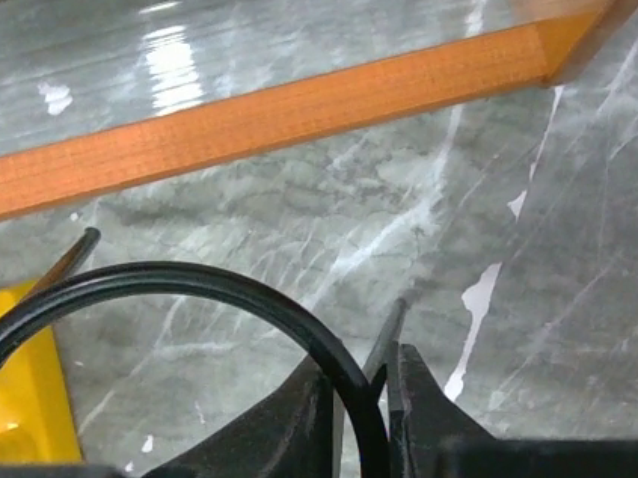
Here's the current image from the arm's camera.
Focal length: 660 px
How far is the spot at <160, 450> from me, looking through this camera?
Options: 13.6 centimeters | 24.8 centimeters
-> 24.8 centimeters
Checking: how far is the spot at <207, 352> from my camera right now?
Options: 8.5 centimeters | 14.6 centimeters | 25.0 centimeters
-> 25.0 centimeters
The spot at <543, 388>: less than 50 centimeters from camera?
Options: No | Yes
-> Yes
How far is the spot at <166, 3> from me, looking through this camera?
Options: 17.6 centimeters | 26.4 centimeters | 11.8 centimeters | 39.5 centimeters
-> 26.4 centimeters
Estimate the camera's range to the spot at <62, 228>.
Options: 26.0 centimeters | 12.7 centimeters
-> 26.0 centimeters
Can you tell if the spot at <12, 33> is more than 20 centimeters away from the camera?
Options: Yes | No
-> Yes
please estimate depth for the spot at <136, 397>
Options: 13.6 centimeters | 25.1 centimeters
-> 25.1 centimeters
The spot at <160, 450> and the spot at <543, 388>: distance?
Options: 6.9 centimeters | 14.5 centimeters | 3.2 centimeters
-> 14.5 centimeters
